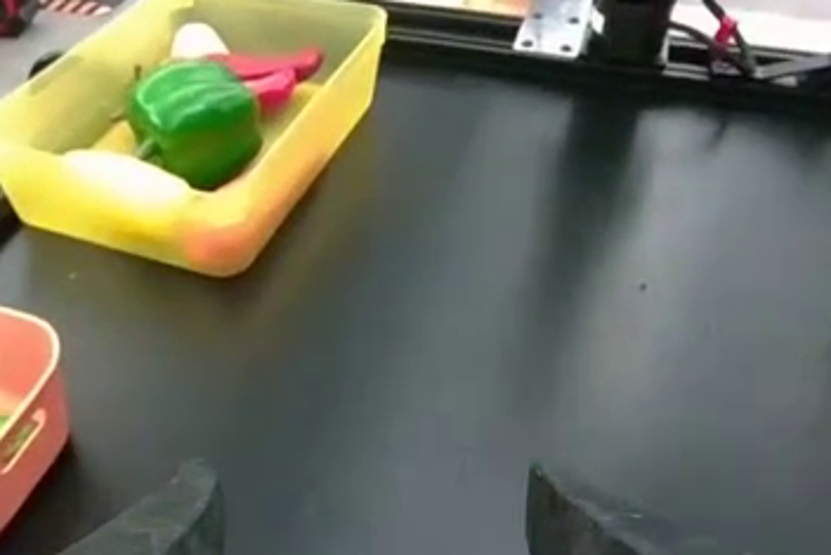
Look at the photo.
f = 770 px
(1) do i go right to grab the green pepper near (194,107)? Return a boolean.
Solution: False
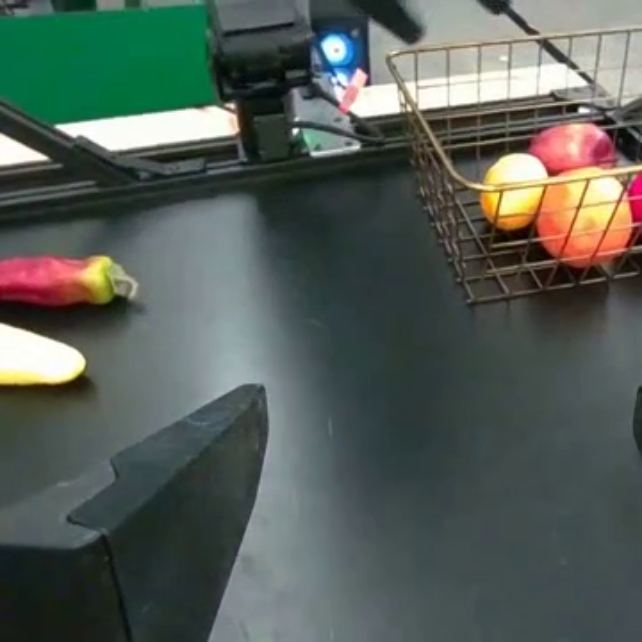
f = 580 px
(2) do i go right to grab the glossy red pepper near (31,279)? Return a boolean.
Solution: False
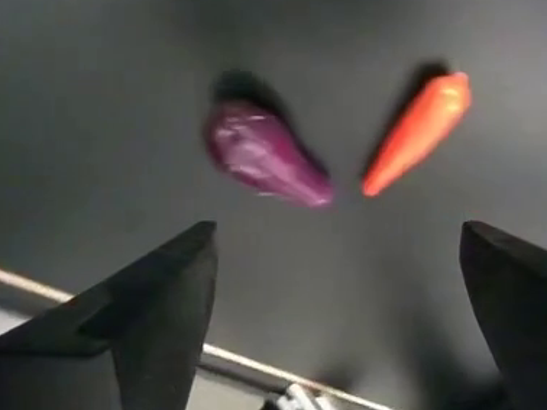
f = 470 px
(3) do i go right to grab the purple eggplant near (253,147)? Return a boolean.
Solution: False
